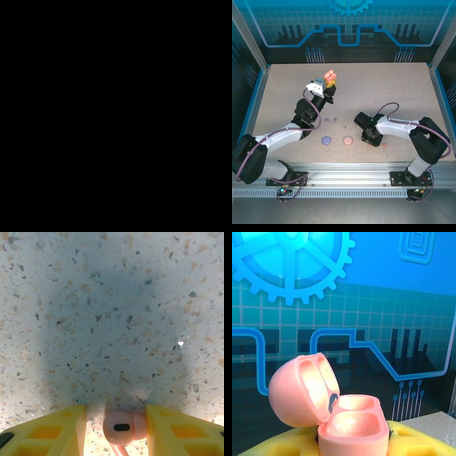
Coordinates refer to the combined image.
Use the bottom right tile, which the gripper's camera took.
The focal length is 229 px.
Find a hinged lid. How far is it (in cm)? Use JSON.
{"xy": [295, 393], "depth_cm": 6.3}
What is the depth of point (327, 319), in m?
0.536
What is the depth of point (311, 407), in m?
0.064
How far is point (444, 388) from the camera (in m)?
0.798
